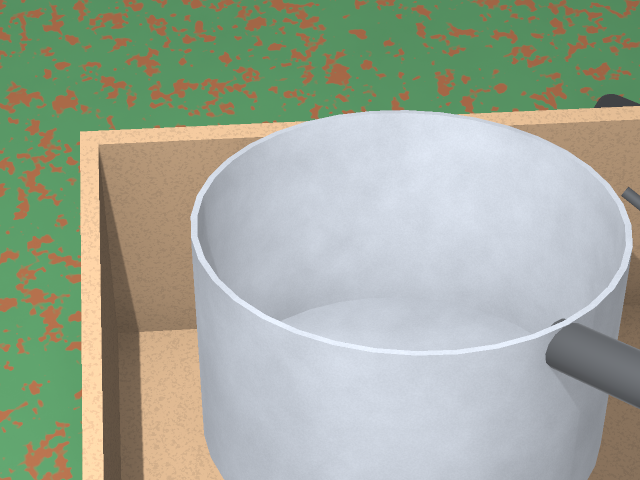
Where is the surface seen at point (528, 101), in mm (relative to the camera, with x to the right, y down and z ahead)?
(134, -89, 1172)

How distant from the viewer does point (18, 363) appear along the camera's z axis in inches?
40.86

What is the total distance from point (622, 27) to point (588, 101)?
0.073 m

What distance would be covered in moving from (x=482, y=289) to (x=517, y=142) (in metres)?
0.093

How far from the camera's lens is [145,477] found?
0.992 meters

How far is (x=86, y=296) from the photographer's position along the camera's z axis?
85.9cm

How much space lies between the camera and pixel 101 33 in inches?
47.16

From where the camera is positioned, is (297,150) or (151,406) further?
(151,406)

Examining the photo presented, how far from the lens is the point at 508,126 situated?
0.896 metres

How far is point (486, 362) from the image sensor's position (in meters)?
0.751

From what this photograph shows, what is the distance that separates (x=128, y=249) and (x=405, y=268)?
0.500 feet

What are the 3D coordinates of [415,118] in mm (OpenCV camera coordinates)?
(48, -61, 907)

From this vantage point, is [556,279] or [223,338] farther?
[556,279]

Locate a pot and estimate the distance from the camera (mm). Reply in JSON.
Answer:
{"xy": [410, 278], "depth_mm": 959}

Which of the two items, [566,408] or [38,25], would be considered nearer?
[566,408]

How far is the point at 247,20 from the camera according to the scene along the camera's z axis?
120.9cm

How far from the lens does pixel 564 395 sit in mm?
788

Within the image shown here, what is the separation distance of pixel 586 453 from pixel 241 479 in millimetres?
159
